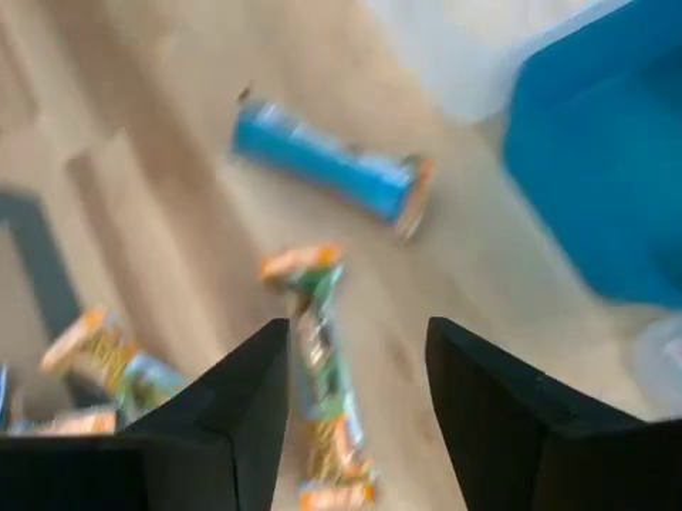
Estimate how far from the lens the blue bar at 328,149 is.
24.7 cm.

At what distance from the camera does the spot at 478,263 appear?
25.7 cm.

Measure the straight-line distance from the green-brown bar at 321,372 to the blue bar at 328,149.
11.6 cm.

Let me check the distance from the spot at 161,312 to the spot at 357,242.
12.1 cm.

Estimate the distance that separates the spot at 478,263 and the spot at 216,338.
15.1 cm.

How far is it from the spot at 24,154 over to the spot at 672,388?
39.5 cm.

